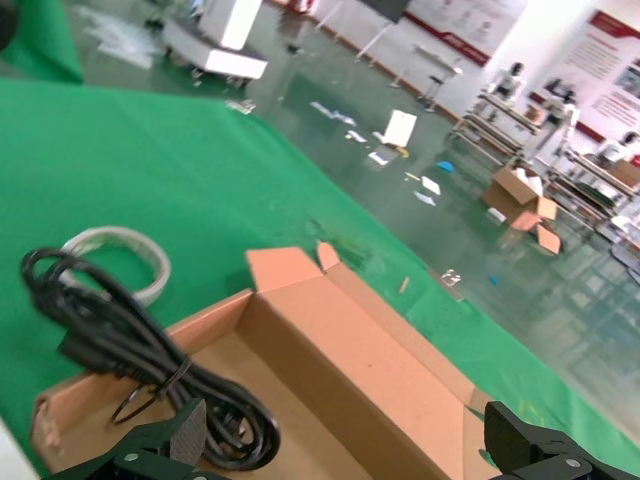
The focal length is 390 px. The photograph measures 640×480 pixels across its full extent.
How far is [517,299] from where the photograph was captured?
295.8 cm

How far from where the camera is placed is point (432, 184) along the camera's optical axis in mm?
3879

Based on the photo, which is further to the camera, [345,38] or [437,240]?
[345,38]

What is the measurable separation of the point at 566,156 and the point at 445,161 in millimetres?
2566

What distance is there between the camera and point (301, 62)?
5095mm

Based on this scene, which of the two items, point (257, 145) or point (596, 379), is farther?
point (596, 379)

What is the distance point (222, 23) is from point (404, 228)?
1942mm

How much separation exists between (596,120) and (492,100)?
2.02 meters

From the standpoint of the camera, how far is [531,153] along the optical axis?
6521 millimetres

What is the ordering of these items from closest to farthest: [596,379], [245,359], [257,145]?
[245,359] → [257,145] → [596,379]

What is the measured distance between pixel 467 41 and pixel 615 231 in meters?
4.04

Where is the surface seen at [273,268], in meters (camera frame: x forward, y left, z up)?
(0.409, 0.051, -0.027)

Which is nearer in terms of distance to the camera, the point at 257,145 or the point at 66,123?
the point at 66,123

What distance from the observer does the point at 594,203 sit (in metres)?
5.88

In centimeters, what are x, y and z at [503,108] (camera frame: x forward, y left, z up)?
(588.1, -274.0, 202.7)

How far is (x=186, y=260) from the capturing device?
41.3cm

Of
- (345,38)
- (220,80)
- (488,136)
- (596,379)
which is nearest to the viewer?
(596,379)

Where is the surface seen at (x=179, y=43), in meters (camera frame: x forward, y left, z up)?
(2.644, 0.971, 1.355)

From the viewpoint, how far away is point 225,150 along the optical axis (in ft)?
2.10

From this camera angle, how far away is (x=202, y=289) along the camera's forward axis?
1.293 feet

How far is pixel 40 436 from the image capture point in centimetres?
21.3

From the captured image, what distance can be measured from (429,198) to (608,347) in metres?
1.91

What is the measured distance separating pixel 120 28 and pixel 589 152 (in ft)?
23.10
